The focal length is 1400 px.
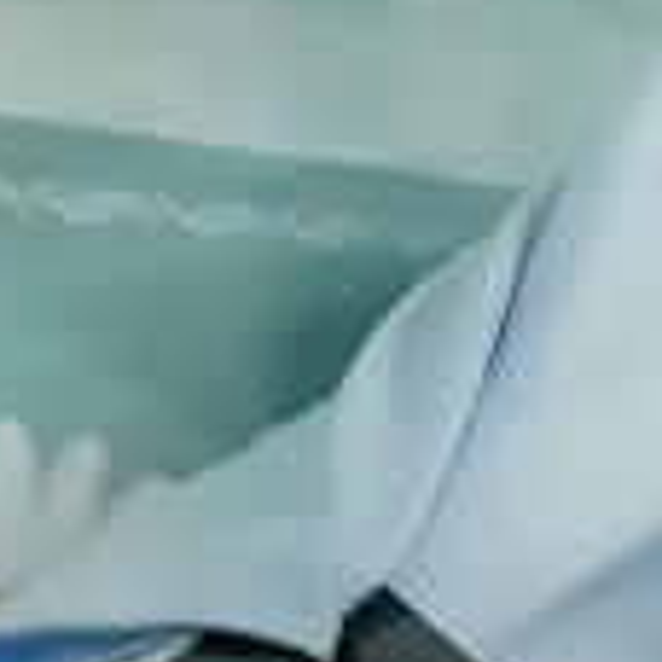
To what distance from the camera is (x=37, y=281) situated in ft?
1.12

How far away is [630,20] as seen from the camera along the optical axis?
0.45 metres

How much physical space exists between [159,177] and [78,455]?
7.4 centimetres

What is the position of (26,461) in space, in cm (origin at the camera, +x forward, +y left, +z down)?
(33.7, 7.4, 3.2)

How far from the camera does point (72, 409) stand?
34.4 cm

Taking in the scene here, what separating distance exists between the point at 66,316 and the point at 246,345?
0.169 feet

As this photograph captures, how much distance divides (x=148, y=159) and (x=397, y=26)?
0.296ft

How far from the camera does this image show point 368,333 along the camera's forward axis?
1.291 feet

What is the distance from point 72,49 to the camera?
34.7cm

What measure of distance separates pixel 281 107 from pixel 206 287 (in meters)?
0.05

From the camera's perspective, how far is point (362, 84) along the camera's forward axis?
1.295 ft

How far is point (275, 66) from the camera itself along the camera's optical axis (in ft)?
1.24

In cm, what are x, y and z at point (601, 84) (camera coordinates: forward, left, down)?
(44.6, -8.6, -7.8)

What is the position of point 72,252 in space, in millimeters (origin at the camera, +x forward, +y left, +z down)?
(345, 64, -19)

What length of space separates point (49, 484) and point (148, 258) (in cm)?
6.3

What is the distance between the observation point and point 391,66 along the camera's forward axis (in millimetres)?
401

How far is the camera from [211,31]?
0.37 meters

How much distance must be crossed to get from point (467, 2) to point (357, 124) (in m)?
0.06
